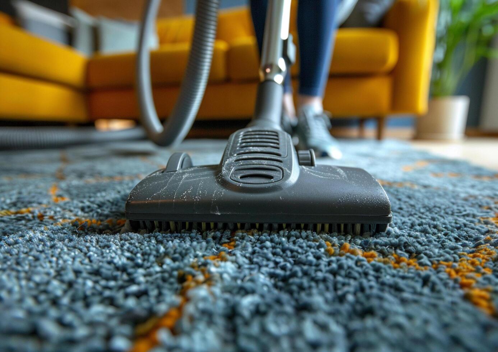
teleop here, will the gray sneaker at (316,133) fit between the pads at 4 centimeters open? Format: JSON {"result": false}
From this photo, how wide is the white plant pot at (444,118)? I need it in cm. Format: JSON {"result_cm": 24.9}
Depth of the white plant pot at (444,118) from the viewer? I need it in cm. Format: JSON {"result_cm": 184.3}
How long is it, the vacuum cleaner head at (259,192)? I need it in cm. Format: JSON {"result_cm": 29.5}
